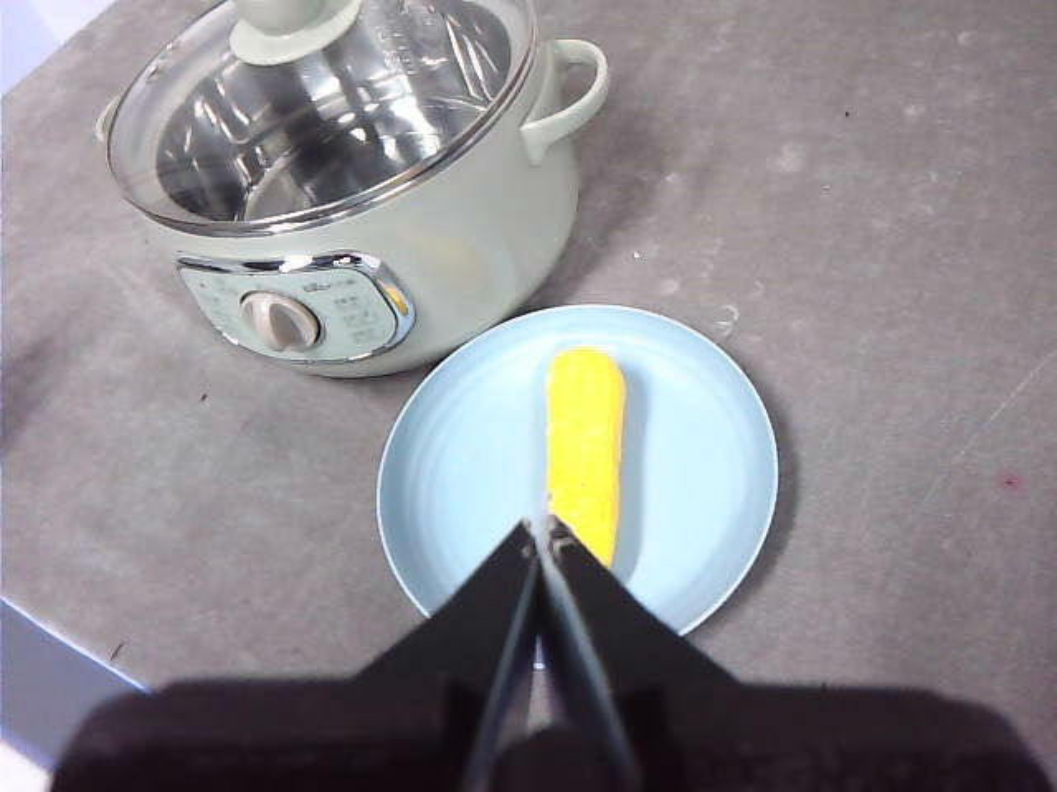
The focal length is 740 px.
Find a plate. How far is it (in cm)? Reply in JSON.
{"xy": [709, 444], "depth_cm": 38.0}
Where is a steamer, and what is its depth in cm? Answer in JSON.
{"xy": [494, 216], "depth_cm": 37.9}
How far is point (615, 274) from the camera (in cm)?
46.3
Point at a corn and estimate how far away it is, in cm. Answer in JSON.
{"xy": [585, 431], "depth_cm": 36.2}
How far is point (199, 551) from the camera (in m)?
0.413
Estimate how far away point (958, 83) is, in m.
0.489
